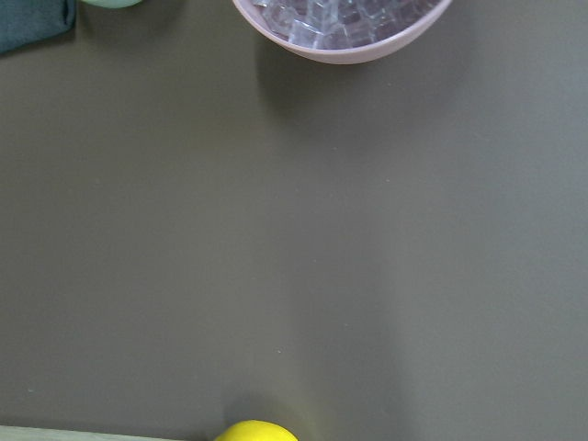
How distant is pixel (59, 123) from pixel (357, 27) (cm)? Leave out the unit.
34.9

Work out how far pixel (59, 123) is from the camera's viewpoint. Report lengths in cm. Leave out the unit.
48.2

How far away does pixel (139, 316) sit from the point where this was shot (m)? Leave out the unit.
0.455

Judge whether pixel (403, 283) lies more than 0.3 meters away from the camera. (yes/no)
yes

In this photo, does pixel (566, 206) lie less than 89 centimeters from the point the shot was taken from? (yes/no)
yes

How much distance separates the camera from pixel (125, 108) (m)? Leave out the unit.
0.462

